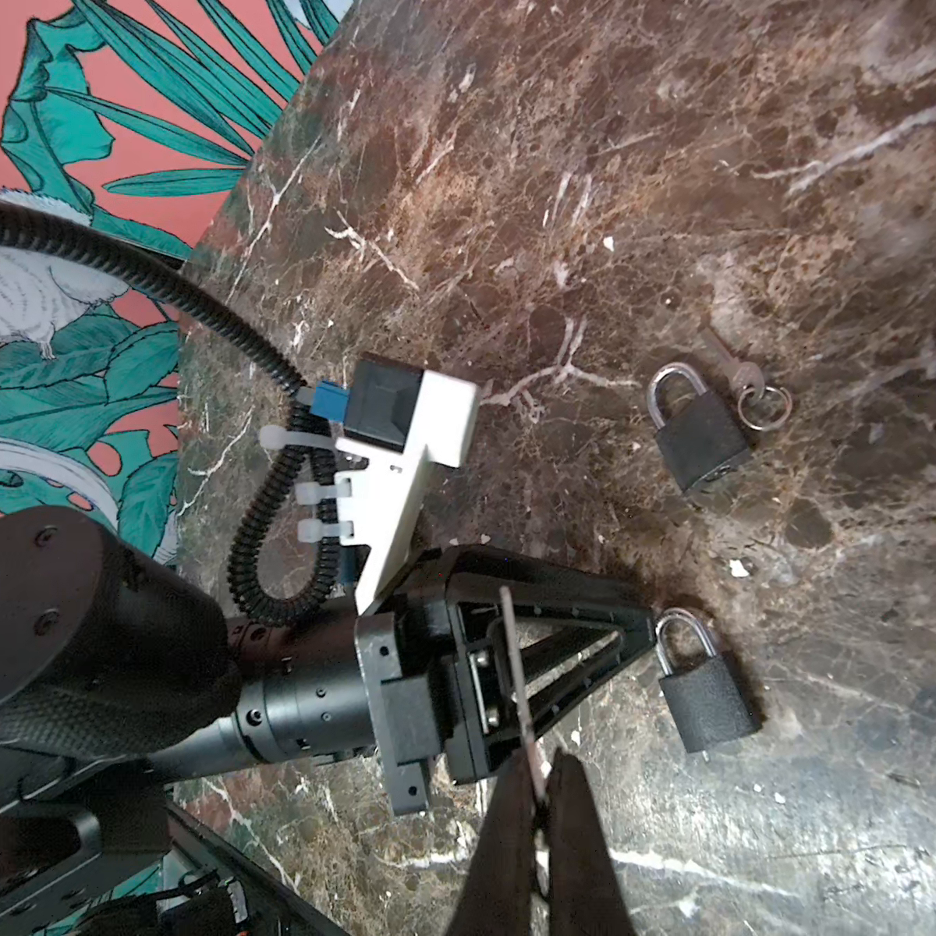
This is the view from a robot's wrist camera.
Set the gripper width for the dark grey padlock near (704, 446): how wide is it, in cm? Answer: About 3.1 centimeters across.
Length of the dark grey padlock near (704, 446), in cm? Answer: I make the dark grey padlock near (704, 446) about 5.2 centimeters.
